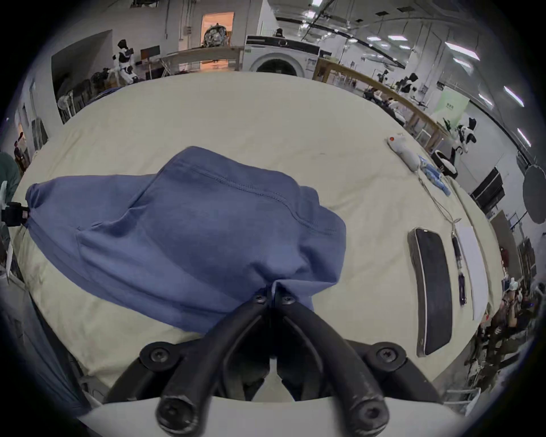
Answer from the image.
Input: Give me the range from the camera to point [379, 261].
A: 5.3 inches B: 1.8 inches C: 3.0 inches
Output: A
Input: Which one is deeper in the image, point [404, 264] or point [364, 329]?
A: point [404, 264] B: point [364, 329]
Output: A
Input: Estimate the true distance between point [369, 233] and point [379, 261].
A: 1.8 inches B: 2.5 inches C: 1.3 inches
Output: C
Input: Is it point [369, 233] or point [404, 136] that's closer to the camera?
A: point [404, 136] B: point [369, 233]
Output: B
Input: How far is point [364, 329] located from point [378, 319]?
Output: 0.7 inches
Input: what depth is point [378, 319] at
A: 1.9 inches B: 4.1 inches
Output: B
Input: How much distance separates the camera from point [344, 311]?
A: 2.6 inches B: 4.2 inches
Output: B
Input: how far apart point [344, 311] and point [404, 264]
A: 6.9 inches B: 3.8 inches
Output: B
